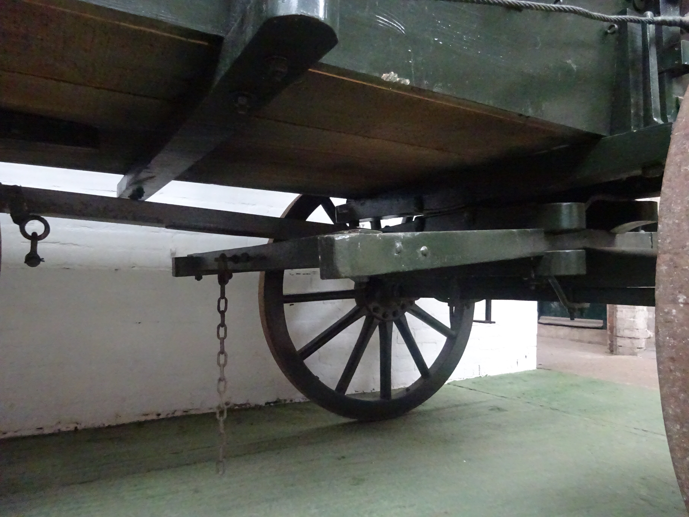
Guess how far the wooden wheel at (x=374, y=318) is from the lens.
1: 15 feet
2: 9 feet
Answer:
2
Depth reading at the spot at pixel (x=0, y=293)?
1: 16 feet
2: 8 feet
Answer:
2
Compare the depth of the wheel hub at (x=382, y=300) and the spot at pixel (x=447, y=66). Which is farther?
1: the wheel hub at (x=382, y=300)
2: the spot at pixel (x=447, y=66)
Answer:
1
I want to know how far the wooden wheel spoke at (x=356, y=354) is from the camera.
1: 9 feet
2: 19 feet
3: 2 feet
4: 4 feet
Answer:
1
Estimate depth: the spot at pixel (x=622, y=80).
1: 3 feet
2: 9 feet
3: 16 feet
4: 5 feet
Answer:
4
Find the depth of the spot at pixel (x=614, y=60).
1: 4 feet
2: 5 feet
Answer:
2
